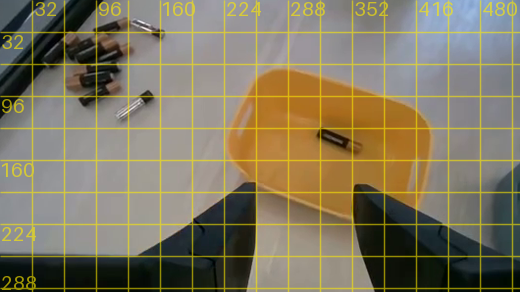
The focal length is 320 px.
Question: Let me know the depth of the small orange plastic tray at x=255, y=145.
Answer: 30.8 cm

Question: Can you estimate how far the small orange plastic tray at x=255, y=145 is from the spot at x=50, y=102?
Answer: 22.9 cm

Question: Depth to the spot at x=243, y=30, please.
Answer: 38.3 cm

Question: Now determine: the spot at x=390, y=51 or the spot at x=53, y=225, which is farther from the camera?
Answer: The spot at x=390, y=51

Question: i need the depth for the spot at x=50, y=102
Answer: 34.3 cm

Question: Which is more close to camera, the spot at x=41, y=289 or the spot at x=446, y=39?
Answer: The spot at x=41, y=289

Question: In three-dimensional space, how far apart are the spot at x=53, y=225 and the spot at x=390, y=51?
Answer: 39.1 cm

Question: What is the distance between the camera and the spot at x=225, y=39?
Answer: 37.8 cm

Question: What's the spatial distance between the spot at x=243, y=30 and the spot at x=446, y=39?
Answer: 24.4 cm

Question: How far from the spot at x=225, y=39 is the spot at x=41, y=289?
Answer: 37.0 cm

